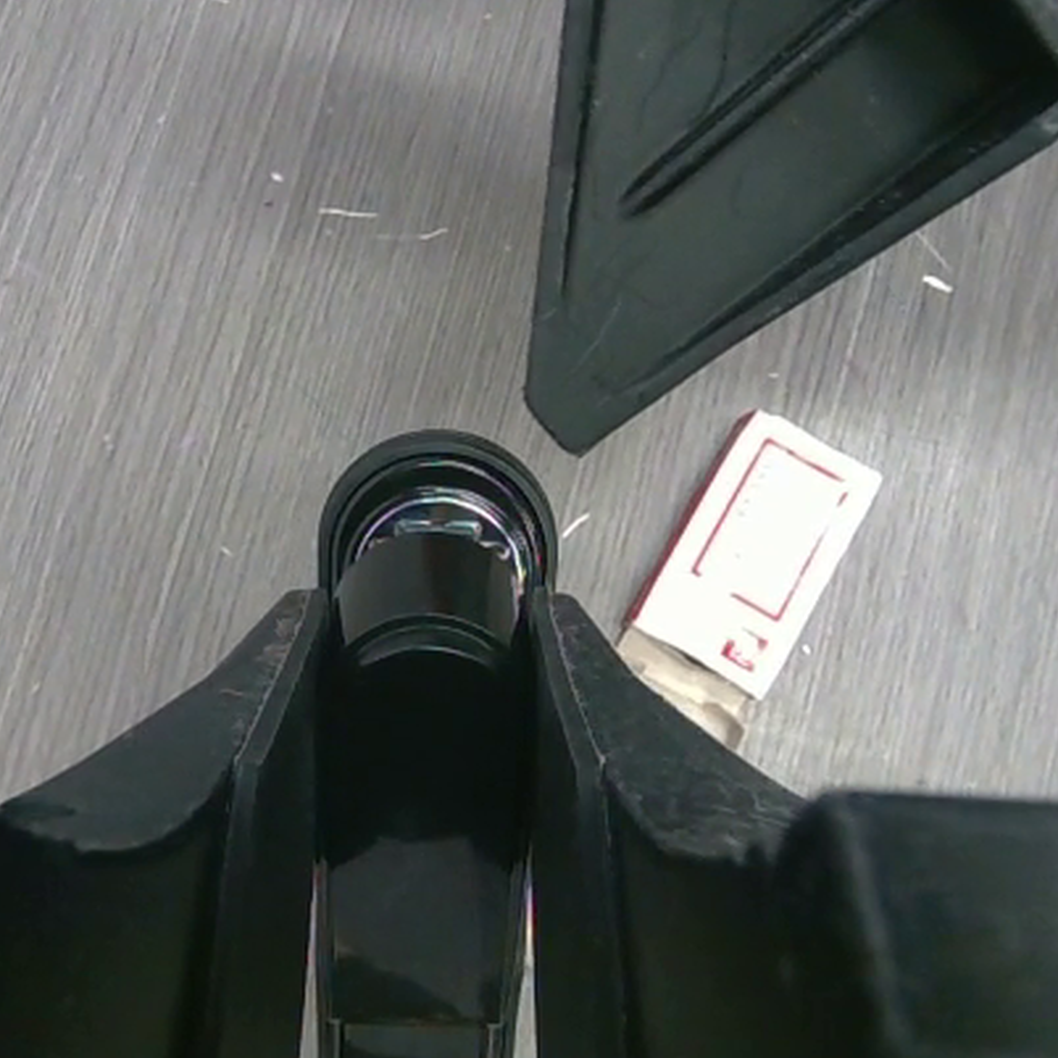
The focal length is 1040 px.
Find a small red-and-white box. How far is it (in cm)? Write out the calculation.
Position in the image: (714, 625)
Opposite edges: (677, 536), (810, 612)
Span in the image = sqrt((810 - 677)^2 + (612 - 536)^2) = 153 px
Actual span: about 3.9 cm
Distance = focal length * actual span / span in the image = 1040 * 3.9 / 153 = 26.5 cm
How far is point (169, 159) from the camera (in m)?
0.313
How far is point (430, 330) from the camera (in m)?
0.299
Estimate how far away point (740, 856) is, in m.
0.042
